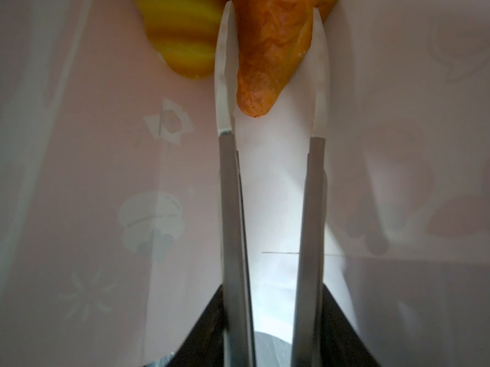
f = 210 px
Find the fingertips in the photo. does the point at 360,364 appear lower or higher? Lower.
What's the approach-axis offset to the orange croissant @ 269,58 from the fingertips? 0.087 metres.
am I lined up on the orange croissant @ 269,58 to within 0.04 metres No
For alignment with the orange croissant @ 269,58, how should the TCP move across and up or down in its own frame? 0.001 metres to the right / 0.089 metres up.
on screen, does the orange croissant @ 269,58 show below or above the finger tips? Above.
